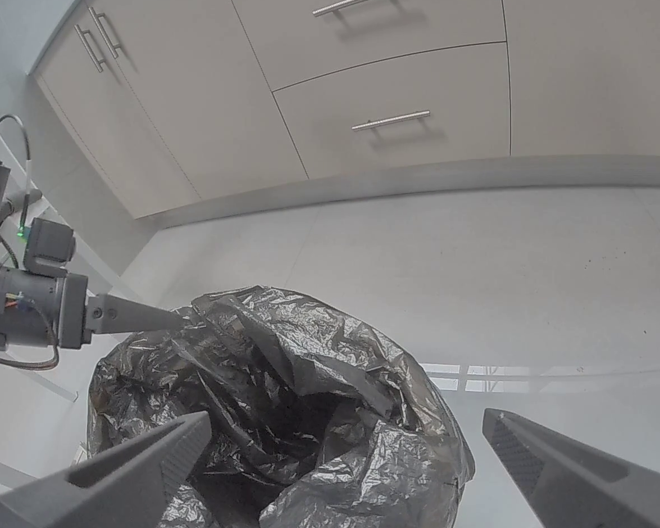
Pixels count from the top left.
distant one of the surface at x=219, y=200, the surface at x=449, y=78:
The surface at x=219, y=200
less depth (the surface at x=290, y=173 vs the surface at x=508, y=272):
The surface at x=508, y=272
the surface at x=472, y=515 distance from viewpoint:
247 millimeters
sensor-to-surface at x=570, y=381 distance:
306 millimeters
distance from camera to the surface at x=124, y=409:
167 millimeters
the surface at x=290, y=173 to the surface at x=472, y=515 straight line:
731 millimeters
